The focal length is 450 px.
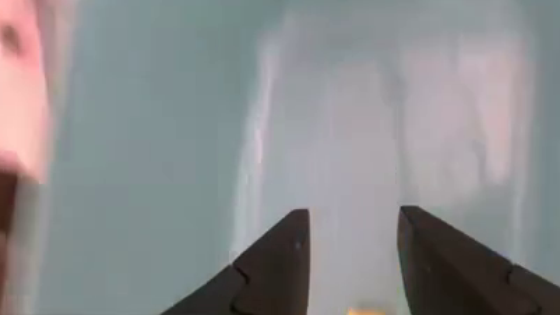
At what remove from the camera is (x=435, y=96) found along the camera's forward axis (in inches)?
8.53

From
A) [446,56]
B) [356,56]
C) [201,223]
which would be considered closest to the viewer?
[446,56]

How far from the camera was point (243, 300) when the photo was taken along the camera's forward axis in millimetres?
63

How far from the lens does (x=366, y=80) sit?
0.233 m

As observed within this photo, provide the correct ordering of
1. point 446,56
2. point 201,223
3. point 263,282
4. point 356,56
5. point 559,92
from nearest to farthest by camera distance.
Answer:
point 263,282
point 559,92
point 446,56
point 356,56
point 201,223

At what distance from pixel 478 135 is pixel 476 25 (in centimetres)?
5.4

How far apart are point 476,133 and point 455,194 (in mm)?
31

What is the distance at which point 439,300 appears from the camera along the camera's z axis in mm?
79

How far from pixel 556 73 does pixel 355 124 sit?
0.315 feet

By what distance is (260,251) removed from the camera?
0.264ft

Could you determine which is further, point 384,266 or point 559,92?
point 384,266

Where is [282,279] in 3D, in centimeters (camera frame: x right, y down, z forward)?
(0.1, 1.9, 7.0)

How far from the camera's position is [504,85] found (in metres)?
0.203

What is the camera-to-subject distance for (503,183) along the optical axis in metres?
0.200

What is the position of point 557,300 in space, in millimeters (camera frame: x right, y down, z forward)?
(39, 20, 60)

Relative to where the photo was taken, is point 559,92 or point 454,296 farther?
point 559,92

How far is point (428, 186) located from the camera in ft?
0.705

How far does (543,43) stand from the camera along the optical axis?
19.7 cm

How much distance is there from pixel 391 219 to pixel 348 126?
0.173ft

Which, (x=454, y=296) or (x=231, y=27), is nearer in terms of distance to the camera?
(x=454, y=296)

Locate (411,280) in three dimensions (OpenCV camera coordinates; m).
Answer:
(0.027, 0.026, 0.093)

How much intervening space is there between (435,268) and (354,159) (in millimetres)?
154
